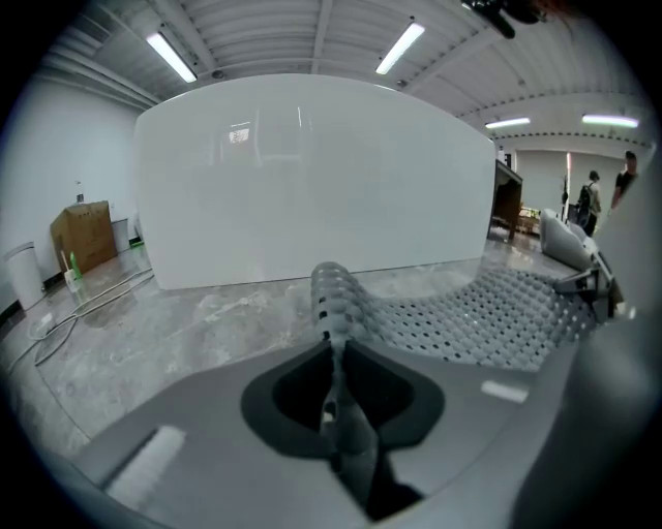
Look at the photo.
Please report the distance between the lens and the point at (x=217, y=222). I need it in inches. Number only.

13

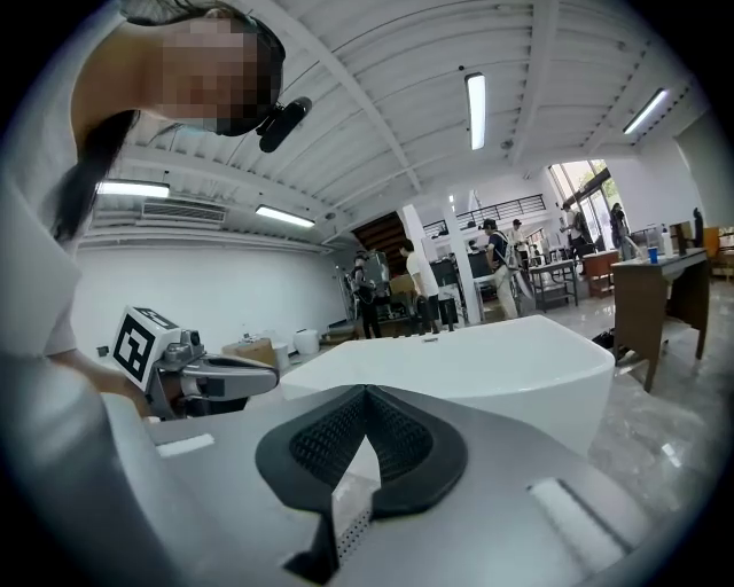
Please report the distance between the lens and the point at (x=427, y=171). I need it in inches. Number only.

102

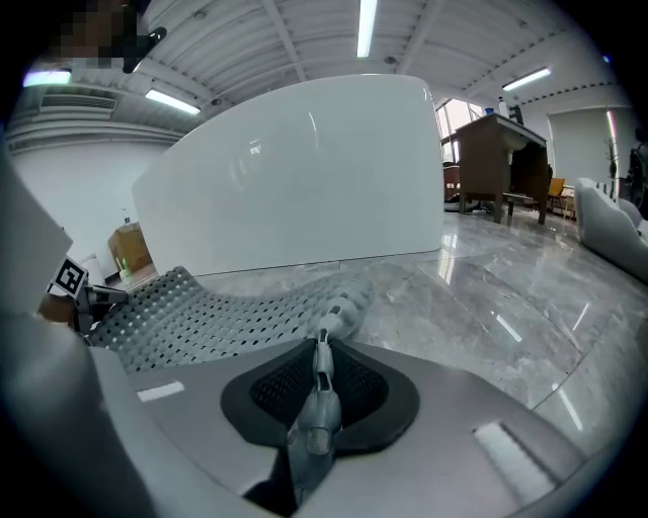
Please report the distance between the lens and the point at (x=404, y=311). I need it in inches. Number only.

9

